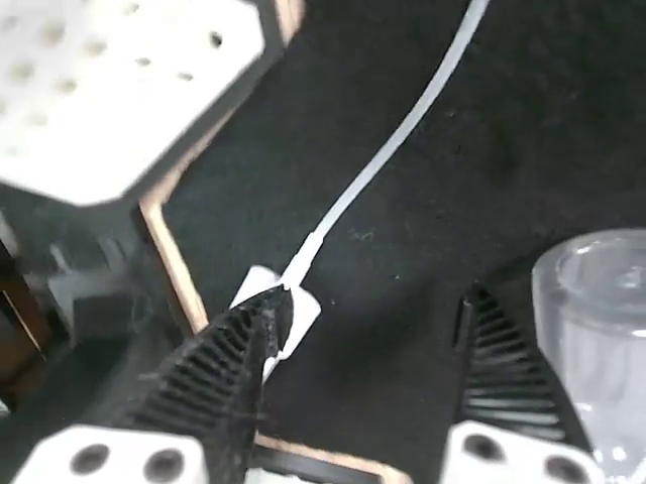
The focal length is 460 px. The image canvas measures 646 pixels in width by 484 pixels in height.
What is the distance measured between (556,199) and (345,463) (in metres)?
0.126

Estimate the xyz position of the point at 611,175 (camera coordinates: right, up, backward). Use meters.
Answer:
(0.078, 0.016, -0.121)

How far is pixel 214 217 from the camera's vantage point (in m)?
0.132

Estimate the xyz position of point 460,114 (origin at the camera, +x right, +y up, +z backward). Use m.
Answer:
(0.036, 0.031, -0.115)

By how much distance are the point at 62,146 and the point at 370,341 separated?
104 mm

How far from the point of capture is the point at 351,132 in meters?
0.119

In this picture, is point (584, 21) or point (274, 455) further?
point (274, 455)

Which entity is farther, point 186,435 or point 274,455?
point 274,455

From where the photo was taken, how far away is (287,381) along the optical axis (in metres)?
0.161

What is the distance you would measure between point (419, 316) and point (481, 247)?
0.029m

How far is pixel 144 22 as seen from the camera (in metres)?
0.096

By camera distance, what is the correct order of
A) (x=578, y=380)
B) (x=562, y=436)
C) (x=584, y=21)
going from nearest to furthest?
(x=562, y=436)
(x=584, y=21)
(x=578, y=380)

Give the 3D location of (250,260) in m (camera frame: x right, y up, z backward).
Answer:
(-0.020, -0.007, -0.138)

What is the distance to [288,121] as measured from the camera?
0.118 meters

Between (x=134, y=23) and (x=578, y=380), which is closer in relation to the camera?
(x=134, y=23)

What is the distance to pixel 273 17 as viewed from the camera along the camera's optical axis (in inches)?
4.18

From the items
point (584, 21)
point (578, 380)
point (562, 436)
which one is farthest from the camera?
point (578, 380)

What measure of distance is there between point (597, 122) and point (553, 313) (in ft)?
0.179

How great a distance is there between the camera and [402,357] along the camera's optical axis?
0.152 m

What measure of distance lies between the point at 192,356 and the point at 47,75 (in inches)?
2.65

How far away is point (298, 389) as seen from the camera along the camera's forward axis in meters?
0.162

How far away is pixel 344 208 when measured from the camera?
5.06 inches

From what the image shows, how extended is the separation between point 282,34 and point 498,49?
0.168 ft
